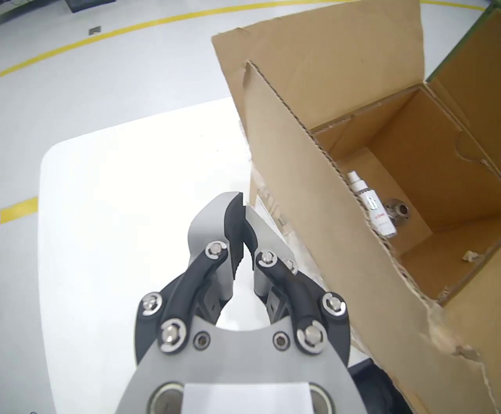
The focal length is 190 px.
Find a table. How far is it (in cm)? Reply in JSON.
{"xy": [118, 177], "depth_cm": 38.3}
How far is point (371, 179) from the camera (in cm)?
38.7
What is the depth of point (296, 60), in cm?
20.1
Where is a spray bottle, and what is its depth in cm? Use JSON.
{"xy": [372, 204], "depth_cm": 33.3}
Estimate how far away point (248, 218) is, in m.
0.116
